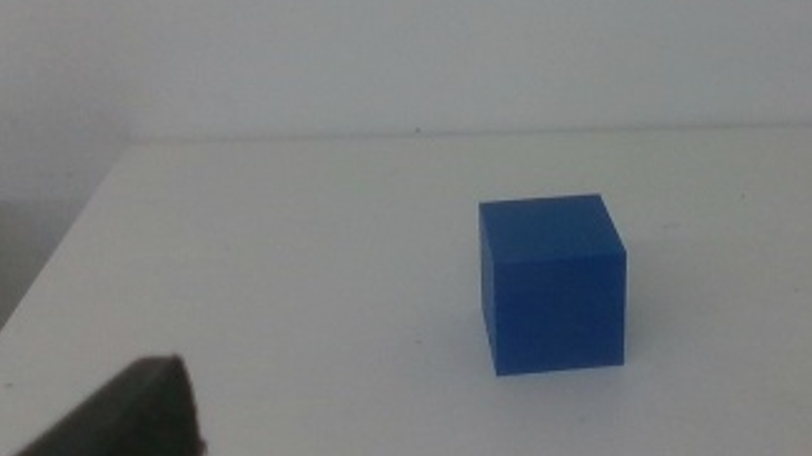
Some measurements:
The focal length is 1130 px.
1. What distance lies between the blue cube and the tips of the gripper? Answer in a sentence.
The blue cube is 322 mm away.
